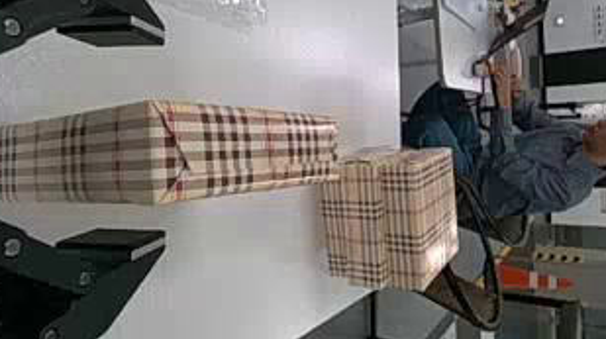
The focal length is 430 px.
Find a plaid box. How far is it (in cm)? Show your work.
Pixel: (150, 151)
Edge pixels: (164, 102), (164, 202)
Apparent span = 202 − 102 = 100 px
True span ≈ 3.0 cm
Distance from the camera = focal length × true span / apparent span = 430 × 3.0 / 100 = 12.9 cm
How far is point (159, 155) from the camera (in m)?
0.126
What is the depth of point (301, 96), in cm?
37.0
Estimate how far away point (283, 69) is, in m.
0.350
